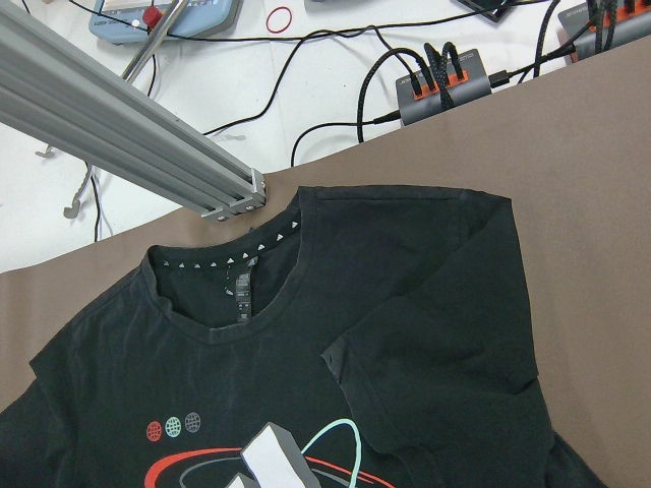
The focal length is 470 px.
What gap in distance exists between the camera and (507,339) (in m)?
0.333

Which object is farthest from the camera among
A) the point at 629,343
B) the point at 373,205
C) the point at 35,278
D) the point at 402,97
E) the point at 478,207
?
the point at 35,278

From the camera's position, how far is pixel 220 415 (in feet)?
1.386

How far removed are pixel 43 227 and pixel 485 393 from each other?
0.727 metres

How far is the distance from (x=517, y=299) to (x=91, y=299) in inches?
17.40

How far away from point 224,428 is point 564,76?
410 mm

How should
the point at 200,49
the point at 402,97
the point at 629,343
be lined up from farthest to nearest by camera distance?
the point at 200,49 > the point at 402,97 > the point at 629,343

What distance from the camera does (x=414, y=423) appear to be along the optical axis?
1.089 feet

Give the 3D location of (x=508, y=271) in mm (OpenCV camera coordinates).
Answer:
(133, 22, 346)

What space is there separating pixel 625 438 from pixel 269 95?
53.7 cm

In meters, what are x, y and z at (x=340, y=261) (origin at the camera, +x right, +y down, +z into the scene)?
(0.012, 0.017, 0.410)

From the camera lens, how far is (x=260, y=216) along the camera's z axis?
453 millimetres

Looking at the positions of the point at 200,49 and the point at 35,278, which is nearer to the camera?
the point at 35,278

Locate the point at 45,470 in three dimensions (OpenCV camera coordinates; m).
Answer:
(-0.289, 0.234, 0.480)

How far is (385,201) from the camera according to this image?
40.3 centimetres

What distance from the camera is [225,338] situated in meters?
0.433

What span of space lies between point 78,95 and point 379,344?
10.55 inches

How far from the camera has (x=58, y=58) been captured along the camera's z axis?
263 millimetres

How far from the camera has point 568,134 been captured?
361 mm

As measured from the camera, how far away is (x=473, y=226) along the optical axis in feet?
1.205

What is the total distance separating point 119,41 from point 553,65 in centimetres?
64.6

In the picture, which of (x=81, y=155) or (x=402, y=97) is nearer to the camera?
(x=81, y=155)

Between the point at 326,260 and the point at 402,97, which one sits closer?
the point at 326,260
